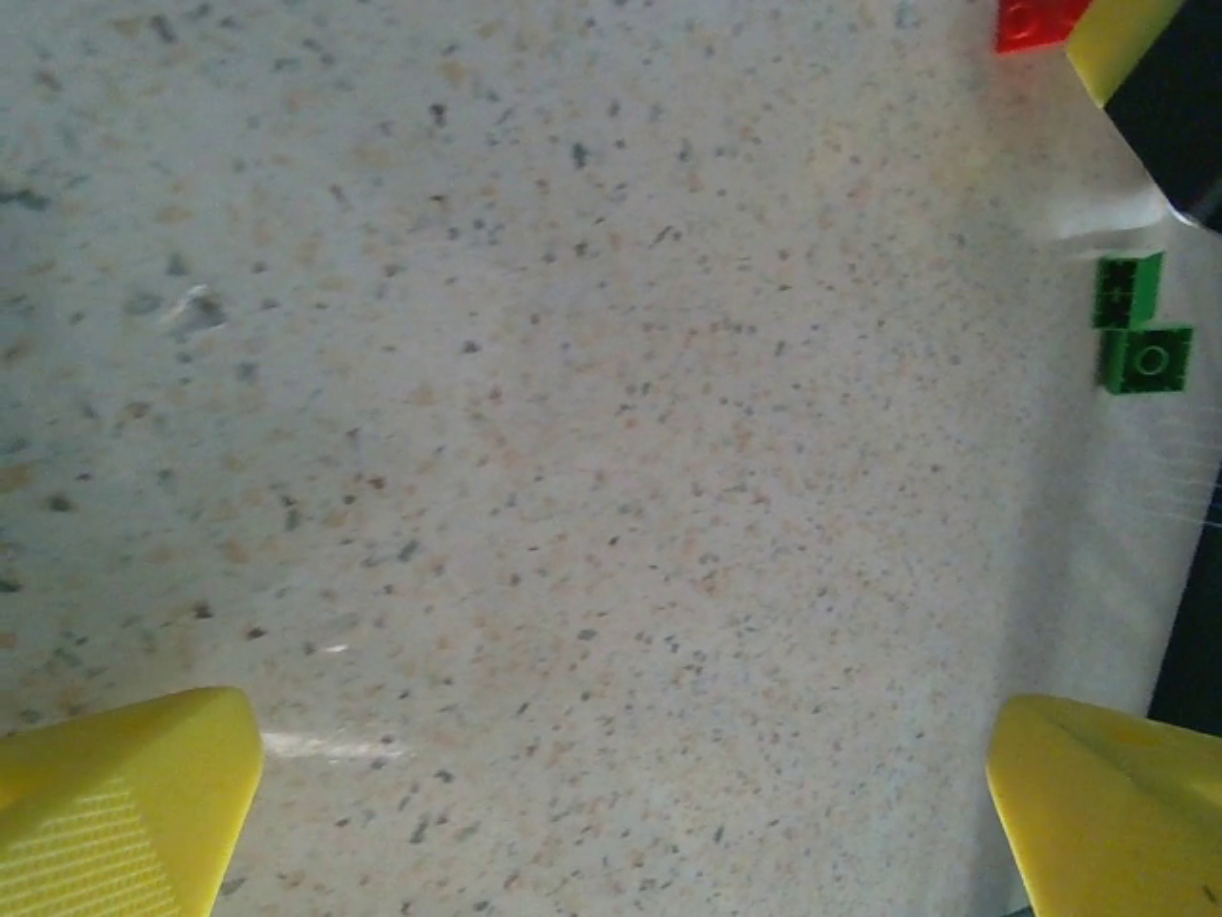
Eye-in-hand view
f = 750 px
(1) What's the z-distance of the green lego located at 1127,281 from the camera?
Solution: 324 mm
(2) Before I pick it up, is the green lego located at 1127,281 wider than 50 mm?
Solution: no
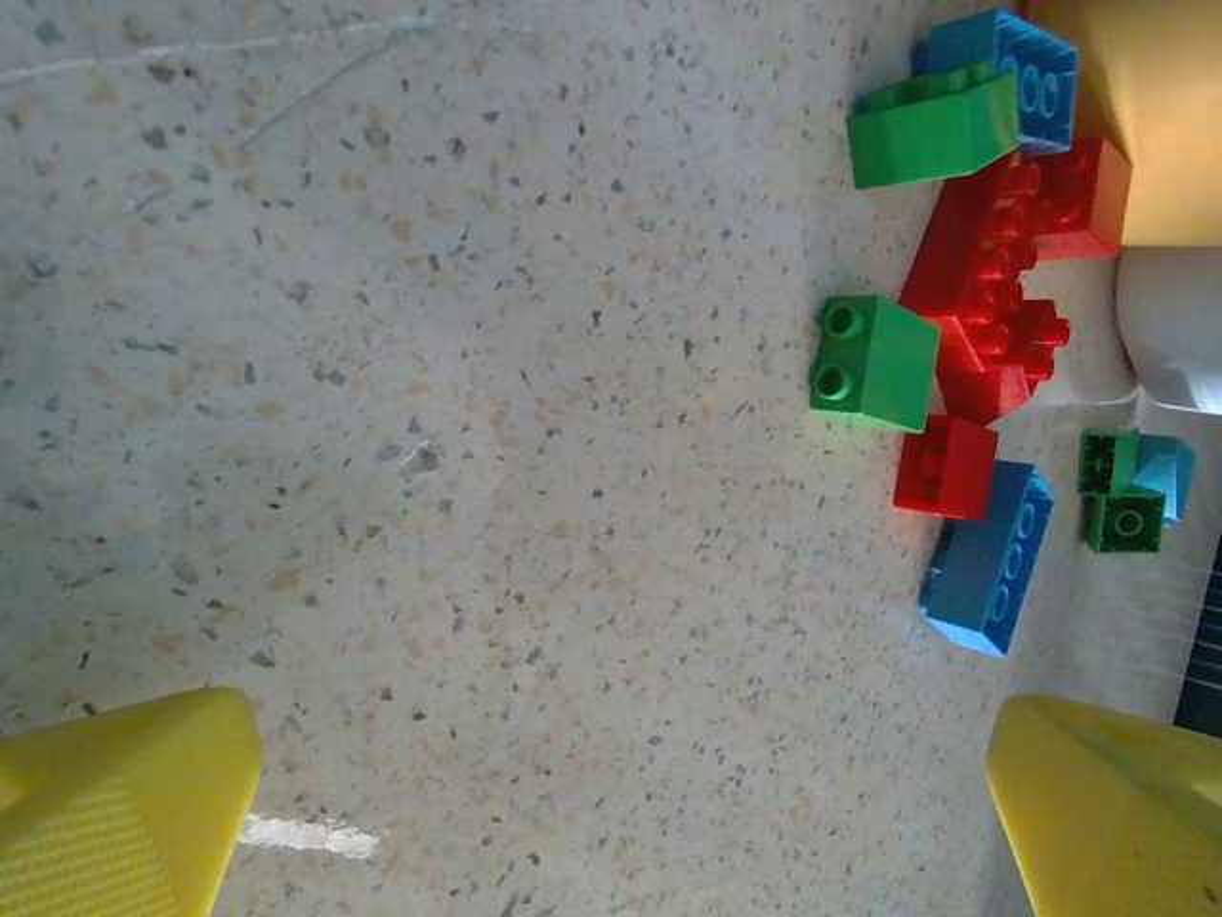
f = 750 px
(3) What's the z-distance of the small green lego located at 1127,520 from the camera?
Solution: 380 mm
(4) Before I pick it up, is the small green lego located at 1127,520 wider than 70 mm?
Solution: no
